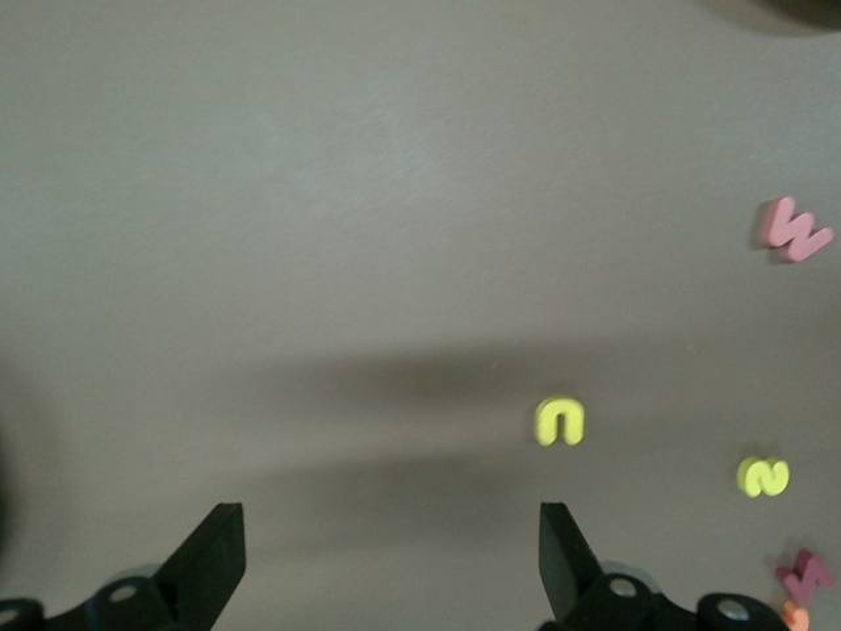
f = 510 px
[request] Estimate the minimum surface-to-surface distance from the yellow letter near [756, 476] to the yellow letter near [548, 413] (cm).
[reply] Around 9.3 cm.
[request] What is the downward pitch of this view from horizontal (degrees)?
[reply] Around 84 degrees.
